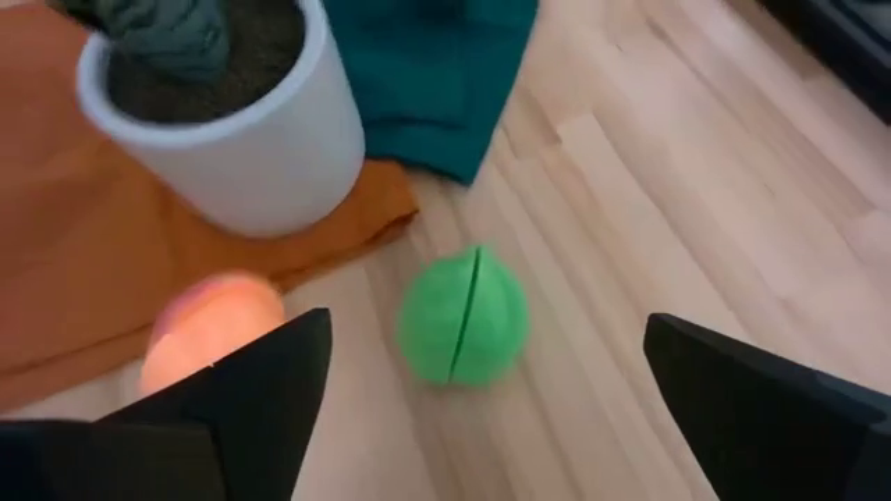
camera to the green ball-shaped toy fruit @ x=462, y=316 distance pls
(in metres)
0.150 m, roughly.

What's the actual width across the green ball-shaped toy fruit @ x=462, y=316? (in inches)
About 2.0 in.

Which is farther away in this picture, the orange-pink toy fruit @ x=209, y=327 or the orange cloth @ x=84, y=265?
The orange cloth lies farther out.

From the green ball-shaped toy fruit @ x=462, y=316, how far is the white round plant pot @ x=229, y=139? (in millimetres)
100 mm or so.

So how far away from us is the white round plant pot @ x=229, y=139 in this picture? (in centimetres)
Somewhere near 15.4 cm.

